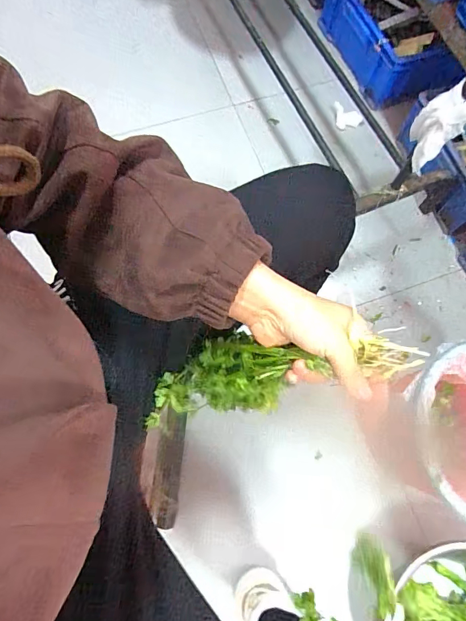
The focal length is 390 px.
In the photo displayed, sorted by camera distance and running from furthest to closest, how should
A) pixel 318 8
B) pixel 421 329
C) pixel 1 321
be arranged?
pixel 318 8 → pixel 421 329 → pixel 1 321

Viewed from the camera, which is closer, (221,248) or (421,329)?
(221,248)

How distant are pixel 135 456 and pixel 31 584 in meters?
0.239

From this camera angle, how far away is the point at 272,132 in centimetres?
99.3

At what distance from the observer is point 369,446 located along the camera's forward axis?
74.4 centimetres

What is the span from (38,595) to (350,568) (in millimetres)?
671

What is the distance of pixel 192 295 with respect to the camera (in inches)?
11.43

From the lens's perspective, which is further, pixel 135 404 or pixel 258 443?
pixel 258 443

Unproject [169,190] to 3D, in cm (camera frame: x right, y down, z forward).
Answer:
(-4.7, -9.0, 28.9)

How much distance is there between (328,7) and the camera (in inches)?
39.35

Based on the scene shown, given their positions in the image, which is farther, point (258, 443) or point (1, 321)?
point (258, 443)

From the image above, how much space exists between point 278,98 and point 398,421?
781 mm

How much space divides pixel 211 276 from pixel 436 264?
77.7 centimetres

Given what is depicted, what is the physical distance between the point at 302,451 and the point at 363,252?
0.445 metres

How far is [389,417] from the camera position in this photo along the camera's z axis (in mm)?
750

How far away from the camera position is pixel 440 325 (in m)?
0.836

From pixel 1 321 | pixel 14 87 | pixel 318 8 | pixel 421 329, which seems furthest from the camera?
pixel 318 8

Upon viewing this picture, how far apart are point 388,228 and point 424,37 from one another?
1.396 feet

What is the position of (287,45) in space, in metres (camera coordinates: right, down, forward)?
(0.144, -0.703, 1.006)

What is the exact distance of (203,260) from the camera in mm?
277

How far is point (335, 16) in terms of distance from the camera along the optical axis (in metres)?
0.988

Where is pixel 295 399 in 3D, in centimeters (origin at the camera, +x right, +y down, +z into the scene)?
(12.1, 17.3, 76.1)

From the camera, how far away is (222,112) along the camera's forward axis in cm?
104.5
